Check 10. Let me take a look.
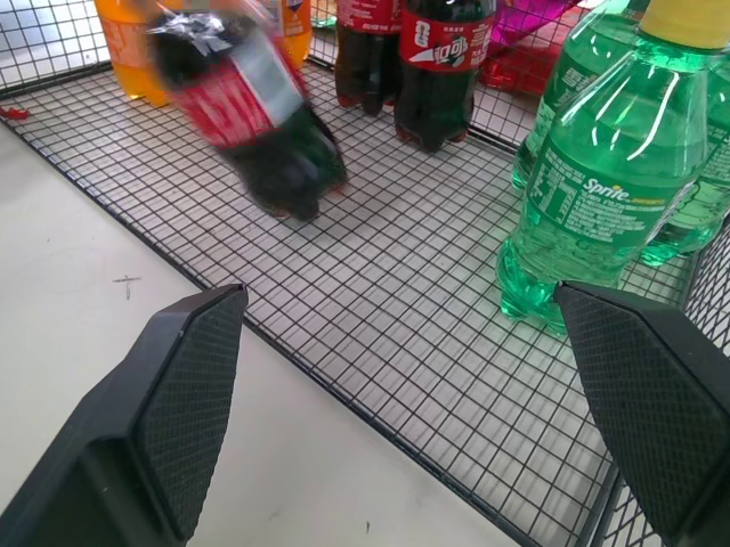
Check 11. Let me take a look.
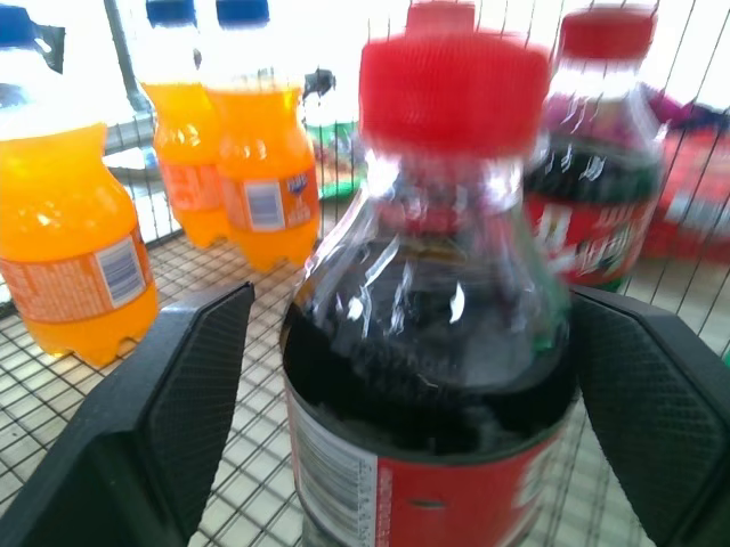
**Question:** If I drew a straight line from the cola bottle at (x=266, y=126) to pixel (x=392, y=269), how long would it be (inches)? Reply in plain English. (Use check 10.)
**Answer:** Looks like 4.3 inches.

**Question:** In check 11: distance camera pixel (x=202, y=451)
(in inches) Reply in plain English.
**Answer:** About 2.8 inches from the camera.

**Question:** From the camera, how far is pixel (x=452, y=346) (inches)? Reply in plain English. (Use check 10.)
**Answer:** Roughly 9.5 inches.

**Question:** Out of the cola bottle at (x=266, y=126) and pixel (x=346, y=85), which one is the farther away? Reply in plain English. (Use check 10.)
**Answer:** Pixel (x=346, y=85) is the farther one.

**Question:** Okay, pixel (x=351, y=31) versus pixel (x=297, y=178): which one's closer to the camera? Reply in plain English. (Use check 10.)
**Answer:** Pixel (x=297, y=178) is nearer.

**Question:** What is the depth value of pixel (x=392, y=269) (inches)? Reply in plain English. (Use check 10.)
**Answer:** Approximately 10.8 inches.

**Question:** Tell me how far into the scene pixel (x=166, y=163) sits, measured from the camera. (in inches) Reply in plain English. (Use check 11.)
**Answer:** Approximately 12.2 inches.

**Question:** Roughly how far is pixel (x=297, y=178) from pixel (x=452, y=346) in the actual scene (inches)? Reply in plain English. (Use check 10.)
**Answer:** That's roughly 4.9 inches.

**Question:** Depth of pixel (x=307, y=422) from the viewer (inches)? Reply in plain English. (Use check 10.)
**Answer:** About 8.0 inches from the camera.

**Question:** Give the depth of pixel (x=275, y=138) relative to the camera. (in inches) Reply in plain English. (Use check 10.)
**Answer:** Its depth is about 9.2 inches.

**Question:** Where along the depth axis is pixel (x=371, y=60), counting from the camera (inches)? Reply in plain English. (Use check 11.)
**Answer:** The depth is 2.5 inches.

